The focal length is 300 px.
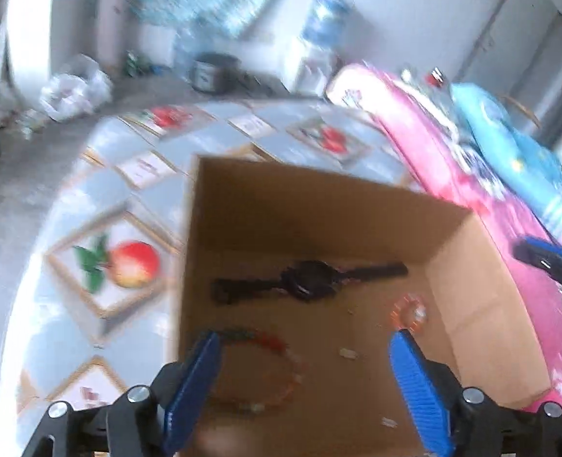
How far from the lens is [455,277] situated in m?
0.312

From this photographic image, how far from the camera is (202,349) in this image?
0.095 metres

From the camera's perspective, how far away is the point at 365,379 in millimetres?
252

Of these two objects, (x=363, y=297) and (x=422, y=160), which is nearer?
(x=363, y=297)

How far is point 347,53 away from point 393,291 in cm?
217.6

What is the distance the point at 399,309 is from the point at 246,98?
5.598 ft

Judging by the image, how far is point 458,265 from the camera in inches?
12.24

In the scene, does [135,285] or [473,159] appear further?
[473,159]

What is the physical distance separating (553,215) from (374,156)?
510mm

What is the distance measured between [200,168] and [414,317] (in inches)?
10.98

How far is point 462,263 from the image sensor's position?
304mm

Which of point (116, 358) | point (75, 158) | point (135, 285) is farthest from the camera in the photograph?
point (75, 158)

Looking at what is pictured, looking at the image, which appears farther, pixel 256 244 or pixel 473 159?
pixel 473 159

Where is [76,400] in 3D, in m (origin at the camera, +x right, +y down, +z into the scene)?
(-0.179, 0.137, 0.180)

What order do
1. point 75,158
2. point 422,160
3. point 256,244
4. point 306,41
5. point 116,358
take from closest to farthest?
point 116,358 < point 256,244 < point 422,160 < point 75,158 < point 306,41

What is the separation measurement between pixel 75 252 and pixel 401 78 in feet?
3.249

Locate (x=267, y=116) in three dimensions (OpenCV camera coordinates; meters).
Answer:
(-0.028, -0.216, 0.551)

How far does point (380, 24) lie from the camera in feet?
5.801

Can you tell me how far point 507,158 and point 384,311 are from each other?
649 millimetres

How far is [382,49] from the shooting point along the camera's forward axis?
1.936 m

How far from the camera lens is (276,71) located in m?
2.025

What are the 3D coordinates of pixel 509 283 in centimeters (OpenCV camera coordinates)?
(23.1, 4.9, 23.7)

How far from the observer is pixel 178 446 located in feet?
0.200
